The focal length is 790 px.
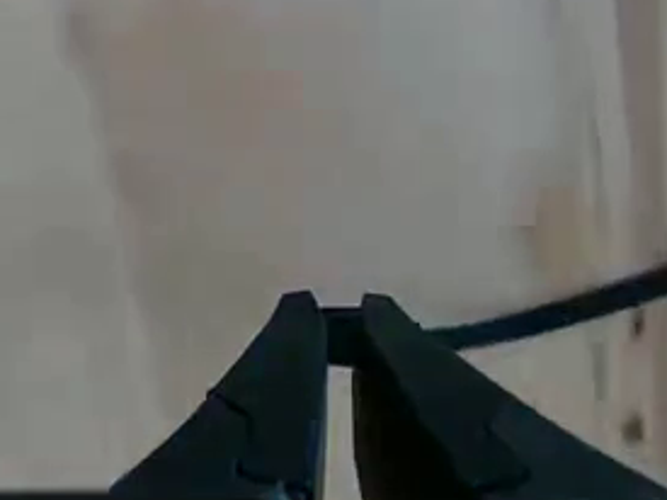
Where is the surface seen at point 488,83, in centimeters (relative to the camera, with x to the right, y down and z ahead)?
(2.5, -2.8, 13.1)

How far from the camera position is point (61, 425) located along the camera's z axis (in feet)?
0.48

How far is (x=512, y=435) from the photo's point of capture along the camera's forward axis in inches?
2.73

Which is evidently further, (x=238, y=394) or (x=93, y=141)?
(x=93, y=141)

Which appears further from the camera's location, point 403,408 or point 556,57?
point 556,57

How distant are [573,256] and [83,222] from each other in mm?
85

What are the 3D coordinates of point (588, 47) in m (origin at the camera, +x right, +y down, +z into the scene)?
(0.041, -0.033, 0.130)

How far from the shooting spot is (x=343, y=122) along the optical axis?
133 mm

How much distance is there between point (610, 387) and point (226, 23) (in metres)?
0.09

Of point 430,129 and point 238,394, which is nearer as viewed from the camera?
point 238,394

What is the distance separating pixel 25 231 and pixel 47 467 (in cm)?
4.6

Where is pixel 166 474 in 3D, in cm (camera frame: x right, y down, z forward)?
(-1.3, 1.7, 6.0)

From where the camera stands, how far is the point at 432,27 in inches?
5.09

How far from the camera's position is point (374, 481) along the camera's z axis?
8.8 centimetres

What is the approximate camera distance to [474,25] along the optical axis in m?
0.13

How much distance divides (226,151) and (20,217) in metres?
0.04

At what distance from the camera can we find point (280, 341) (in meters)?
0.09

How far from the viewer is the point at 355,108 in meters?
0.13

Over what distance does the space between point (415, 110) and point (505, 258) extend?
0.098 feet

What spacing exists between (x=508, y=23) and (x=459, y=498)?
89 mm

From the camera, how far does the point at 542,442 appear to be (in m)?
0.07
